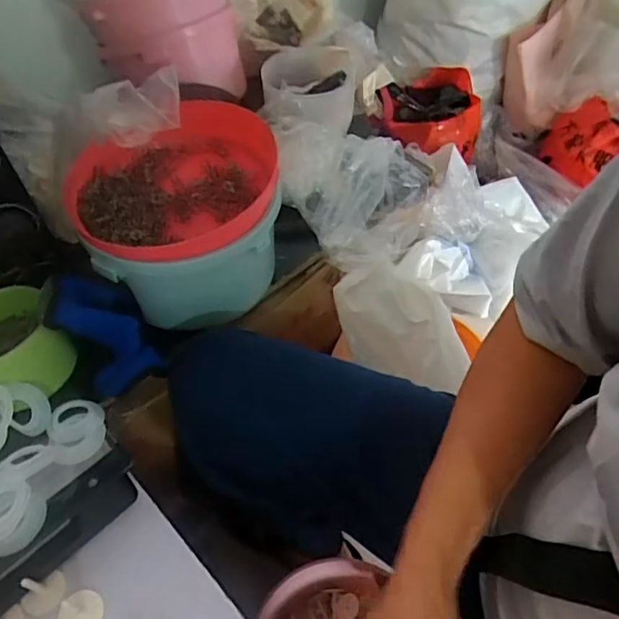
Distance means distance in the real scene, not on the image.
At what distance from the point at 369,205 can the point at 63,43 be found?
24.03 inches

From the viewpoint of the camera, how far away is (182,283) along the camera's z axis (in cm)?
55.9

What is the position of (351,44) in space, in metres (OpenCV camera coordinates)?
(0.065, -0.407, 0.833)

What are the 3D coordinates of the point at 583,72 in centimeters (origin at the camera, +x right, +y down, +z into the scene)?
(56.0, -48.5, 111.2)

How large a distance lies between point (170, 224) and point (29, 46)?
1.673 feet

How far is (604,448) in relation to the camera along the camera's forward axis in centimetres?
26.4

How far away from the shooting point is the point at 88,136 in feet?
1.89

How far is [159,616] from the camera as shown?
0.44 metres

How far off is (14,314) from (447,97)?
957 mm

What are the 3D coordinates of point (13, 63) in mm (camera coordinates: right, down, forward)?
(-467, -389, 857)

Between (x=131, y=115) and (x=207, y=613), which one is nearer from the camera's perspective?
(x=207, y=613)

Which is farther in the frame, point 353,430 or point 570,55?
point 570,55

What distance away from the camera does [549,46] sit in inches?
43.93

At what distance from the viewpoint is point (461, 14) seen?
1010 millimetres

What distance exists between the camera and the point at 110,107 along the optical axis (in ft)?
1.82

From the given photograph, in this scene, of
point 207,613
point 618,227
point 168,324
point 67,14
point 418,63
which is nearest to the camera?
point 618,227

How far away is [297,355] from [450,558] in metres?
0.24

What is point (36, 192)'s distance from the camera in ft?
2.33

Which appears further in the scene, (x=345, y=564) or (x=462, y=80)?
(x=462, y=80)

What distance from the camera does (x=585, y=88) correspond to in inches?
44.25

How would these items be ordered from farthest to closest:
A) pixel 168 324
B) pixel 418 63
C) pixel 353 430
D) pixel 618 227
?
1. pixel 418 63
2. pixel 168 324
3. pixel 353 430
4. pixel 618 227

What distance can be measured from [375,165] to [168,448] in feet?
1.39

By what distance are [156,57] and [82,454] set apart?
592 millimetres
